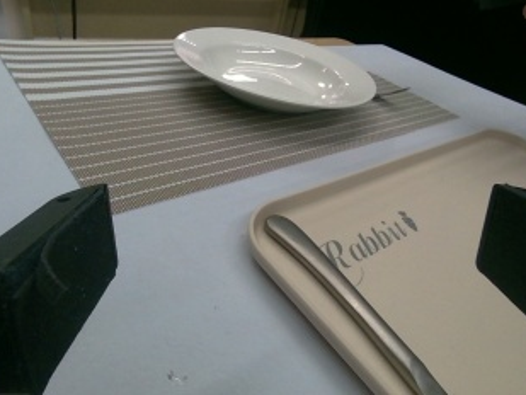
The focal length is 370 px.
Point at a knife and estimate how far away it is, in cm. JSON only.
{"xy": [285, 232], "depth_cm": 21.5}
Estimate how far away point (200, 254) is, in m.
0.200
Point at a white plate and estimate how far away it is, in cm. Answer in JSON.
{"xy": [288, 75], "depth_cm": 43.9}
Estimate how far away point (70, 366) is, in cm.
14.1
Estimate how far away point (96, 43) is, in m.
0.427
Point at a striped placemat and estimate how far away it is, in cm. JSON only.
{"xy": [152, 135], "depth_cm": 28.6}
